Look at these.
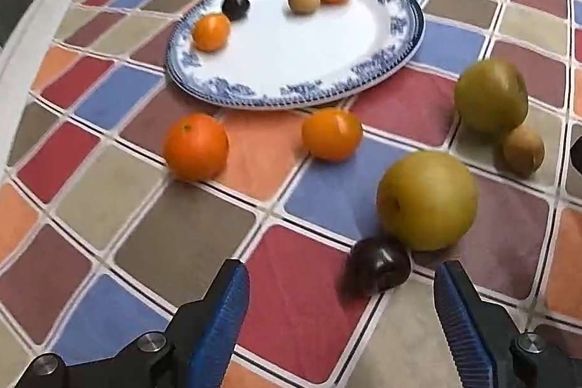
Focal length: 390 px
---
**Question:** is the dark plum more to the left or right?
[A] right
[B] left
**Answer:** [A]

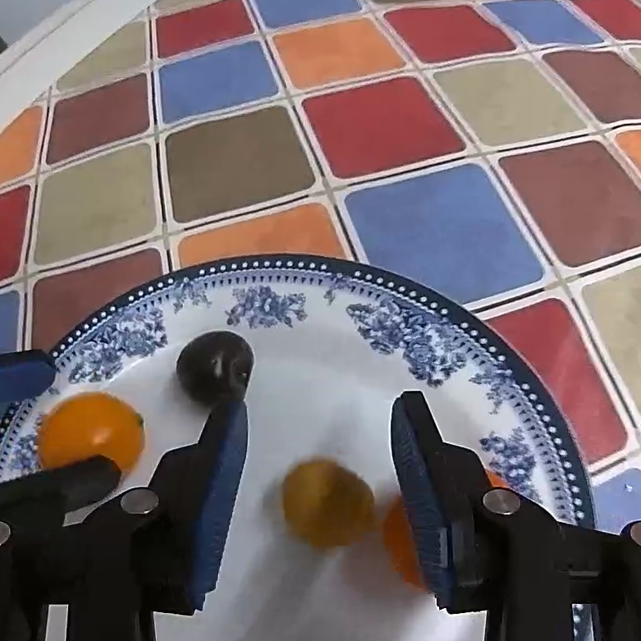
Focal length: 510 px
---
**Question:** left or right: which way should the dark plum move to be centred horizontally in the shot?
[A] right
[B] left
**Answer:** [A]

